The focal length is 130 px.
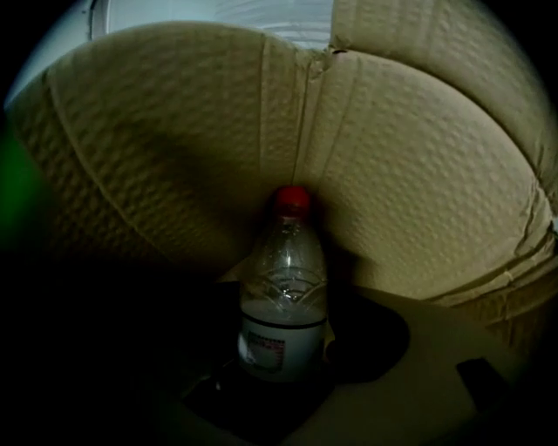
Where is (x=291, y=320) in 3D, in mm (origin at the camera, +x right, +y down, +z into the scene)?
(7, 67, 74)

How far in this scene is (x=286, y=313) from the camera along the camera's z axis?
0.08 meters

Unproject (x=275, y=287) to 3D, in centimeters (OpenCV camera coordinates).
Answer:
(-0.3, 4.6, 8.2)

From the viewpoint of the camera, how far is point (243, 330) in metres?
0.07

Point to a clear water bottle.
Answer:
(283, 300)

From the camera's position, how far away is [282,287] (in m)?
0.08

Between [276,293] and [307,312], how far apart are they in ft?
0.08

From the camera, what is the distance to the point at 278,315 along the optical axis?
2.96 inches

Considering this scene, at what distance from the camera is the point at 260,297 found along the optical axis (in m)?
0.08

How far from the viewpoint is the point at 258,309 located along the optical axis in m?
0.08

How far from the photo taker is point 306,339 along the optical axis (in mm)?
68

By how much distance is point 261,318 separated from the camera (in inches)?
2.95
